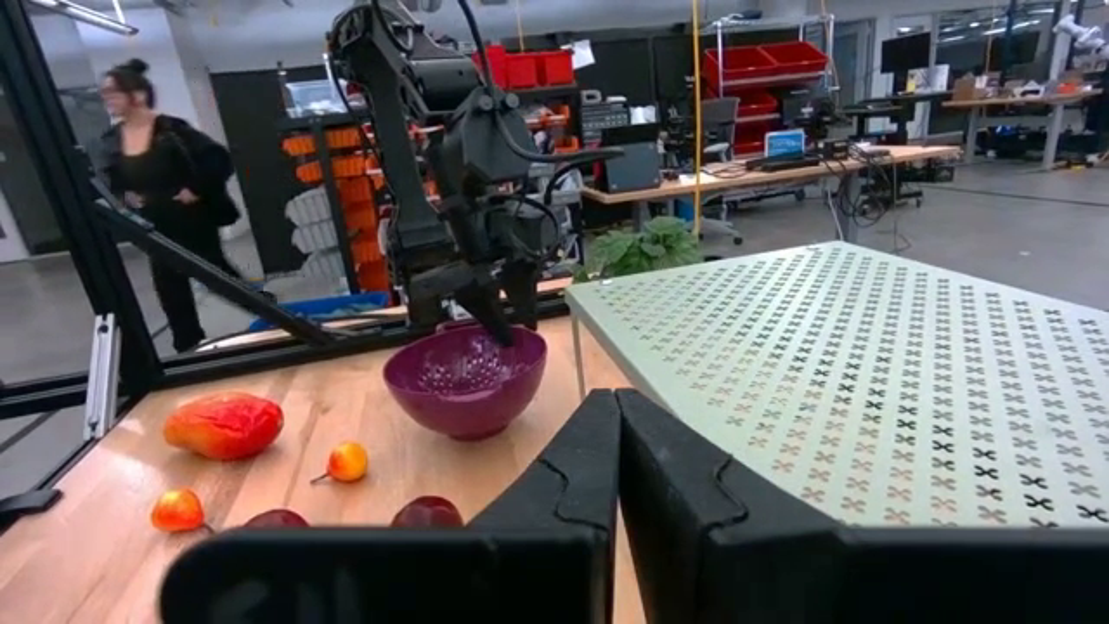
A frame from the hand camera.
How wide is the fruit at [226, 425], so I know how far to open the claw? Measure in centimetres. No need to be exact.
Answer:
6
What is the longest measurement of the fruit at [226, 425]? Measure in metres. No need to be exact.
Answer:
0.11
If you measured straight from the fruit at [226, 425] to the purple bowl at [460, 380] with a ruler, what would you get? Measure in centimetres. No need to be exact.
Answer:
22
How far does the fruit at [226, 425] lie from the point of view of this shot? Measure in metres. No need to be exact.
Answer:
0.51
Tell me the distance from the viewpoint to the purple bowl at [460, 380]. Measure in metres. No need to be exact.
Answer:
0.56
